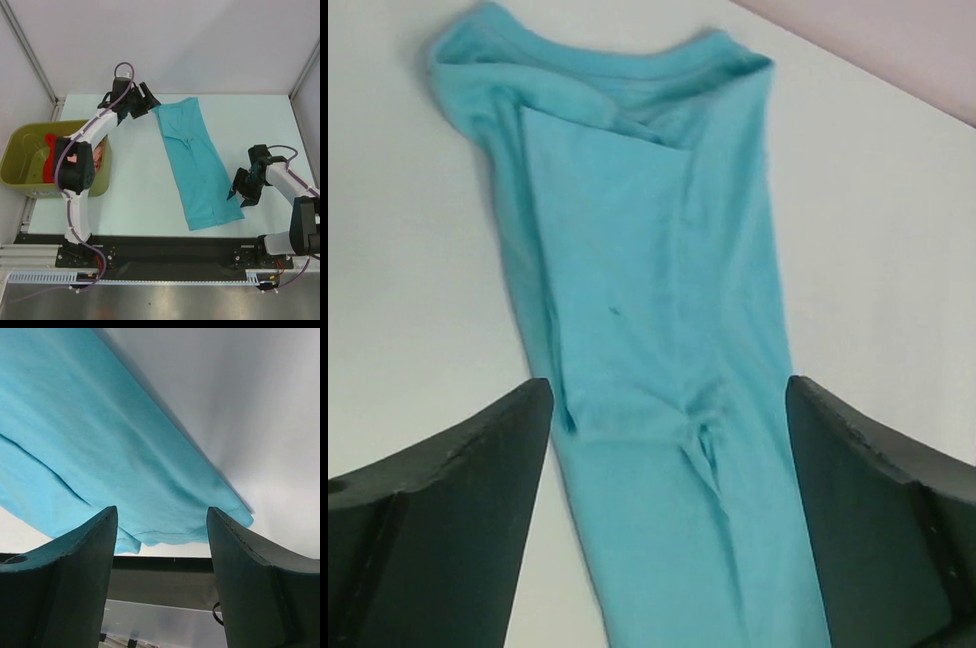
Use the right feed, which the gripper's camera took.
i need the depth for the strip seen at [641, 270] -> 30.8cm.
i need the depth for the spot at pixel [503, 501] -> 11.0cm.
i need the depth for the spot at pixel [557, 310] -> 26.6cm.
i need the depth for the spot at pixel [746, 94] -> 35.5cm.
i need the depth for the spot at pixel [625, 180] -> 29.7cm.
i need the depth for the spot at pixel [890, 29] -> 40.7cm.
